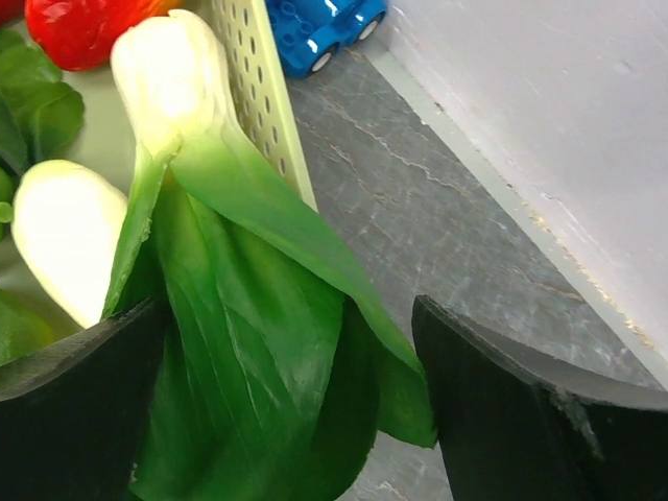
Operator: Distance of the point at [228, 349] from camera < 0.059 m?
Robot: no
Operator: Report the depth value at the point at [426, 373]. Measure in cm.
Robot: roughly 13.4 cm
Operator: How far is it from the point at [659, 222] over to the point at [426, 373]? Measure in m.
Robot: roughly 0.232 m
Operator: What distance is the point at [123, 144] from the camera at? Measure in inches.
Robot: roughly 9.7 in
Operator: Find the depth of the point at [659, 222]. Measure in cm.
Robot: roughly 28.7 cm
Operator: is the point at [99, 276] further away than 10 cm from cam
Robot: yes
